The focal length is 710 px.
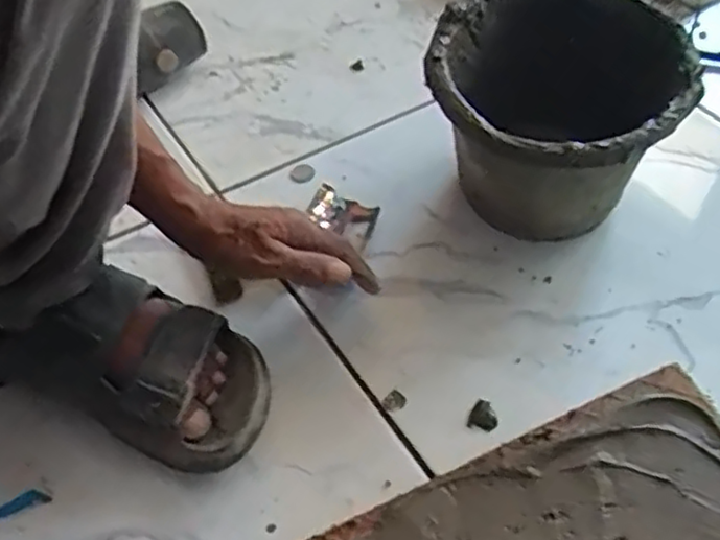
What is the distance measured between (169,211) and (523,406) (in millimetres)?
298

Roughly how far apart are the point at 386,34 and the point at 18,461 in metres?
0.608

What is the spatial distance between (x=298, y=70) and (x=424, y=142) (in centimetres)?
21.5

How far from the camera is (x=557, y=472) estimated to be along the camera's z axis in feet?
1.622

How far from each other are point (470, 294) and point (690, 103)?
0.773 feet

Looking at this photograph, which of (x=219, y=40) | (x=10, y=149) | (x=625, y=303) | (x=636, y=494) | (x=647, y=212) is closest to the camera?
(x=10, y=149)

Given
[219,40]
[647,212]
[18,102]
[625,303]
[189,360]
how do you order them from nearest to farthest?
[18,102] → [189,360] → [625,303] → [647,212] → [219,40]

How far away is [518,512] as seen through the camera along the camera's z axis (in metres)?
0.484

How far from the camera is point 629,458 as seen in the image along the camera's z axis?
1.641 ft

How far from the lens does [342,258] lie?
0.532 m

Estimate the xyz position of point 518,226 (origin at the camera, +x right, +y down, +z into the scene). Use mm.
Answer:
(146, -40, 643)

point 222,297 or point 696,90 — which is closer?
point 696,90

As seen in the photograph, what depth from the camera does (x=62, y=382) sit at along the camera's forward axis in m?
0.523

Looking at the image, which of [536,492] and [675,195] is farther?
[675,195]

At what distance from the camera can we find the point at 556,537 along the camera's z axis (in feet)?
1.554

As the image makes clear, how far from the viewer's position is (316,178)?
28.51 inches

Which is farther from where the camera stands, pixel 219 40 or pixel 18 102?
pixel 219 40

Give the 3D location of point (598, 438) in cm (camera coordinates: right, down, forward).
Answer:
(17.5, 12.3, 50.8)

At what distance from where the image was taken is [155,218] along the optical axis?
529 millimetres

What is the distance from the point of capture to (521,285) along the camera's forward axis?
0.623 metres

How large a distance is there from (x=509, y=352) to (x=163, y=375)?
0.267m

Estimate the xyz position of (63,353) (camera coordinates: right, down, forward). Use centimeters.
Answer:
(-20.3, 5.8, 51.6)

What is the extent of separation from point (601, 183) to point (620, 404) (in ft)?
0.566
